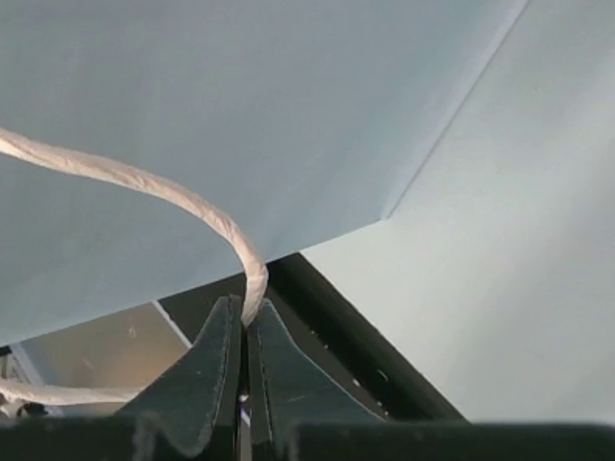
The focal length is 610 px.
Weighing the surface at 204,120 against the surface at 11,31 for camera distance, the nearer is the surface at 11,31.
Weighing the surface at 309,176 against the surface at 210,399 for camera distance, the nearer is the surface at 210,399.
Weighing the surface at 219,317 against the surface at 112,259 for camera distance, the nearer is the surface at 219,317.
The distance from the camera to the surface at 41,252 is 7.0 inches.
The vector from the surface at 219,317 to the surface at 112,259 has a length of 3.8 inches.
